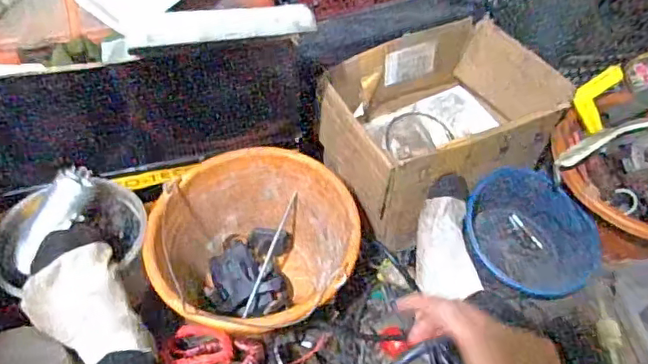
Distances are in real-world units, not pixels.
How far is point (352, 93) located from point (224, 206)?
244mm

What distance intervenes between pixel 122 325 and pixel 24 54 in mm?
385

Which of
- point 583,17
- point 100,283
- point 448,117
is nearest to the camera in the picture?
point 100,283

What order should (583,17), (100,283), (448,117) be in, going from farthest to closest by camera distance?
(448,117) → (583,17) → (100,283)

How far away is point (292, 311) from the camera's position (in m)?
0.641

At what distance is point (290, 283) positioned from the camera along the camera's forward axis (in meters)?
0.815

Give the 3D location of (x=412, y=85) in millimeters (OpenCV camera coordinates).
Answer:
(140, -153, 889)

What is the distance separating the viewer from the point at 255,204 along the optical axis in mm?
803

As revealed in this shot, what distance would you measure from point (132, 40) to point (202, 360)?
0.393m

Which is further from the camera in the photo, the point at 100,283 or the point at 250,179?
the point at 250,179

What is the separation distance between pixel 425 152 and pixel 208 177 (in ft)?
0.930

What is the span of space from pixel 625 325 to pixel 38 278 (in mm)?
752

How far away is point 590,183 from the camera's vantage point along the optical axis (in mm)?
738

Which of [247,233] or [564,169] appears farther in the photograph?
[247,233]

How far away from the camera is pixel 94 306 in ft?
1.953

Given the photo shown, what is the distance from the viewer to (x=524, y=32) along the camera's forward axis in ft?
2.894

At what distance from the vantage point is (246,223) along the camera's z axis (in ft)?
2.706

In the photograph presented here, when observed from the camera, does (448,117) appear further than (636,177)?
Yes

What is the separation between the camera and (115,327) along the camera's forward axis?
1.985ft

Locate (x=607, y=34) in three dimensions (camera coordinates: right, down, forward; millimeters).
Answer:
(435, -226, 862)

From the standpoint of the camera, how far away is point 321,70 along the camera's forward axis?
776 millimetres

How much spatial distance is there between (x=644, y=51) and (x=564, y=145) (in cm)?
26.4

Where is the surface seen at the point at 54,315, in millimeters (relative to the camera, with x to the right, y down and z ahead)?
(-281, 139, 586)
